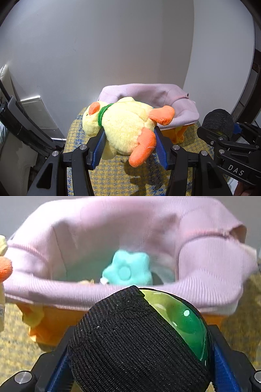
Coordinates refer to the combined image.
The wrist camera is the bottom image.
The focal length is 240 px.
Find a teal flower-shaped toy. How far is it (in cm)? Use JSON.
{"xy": [125, 271], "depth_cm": 36.1}
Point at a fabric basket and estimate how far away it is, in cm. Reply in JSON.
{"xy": [139, 230], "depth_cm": 36.3}
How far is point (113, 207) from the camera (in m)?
0.351
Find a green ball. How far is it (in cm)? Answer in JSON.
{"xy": [185, 324], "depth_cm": 8.9}
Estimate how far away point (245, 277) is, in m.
0.230
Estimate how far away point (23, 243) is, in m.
0.291
